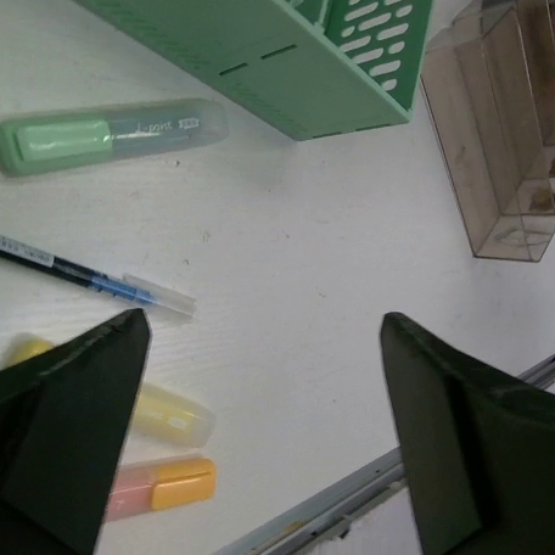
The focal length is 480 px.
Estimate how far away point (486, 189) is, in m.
0.528
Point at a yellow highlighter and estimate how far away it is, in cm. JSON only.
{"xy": [164, 415], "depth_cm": 25.7}
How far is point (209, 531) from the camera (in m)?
0.300
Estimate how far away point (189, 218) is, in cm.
27.4
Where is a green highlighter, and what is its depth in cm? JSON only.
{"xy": [43, 144], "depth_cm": 20.4}
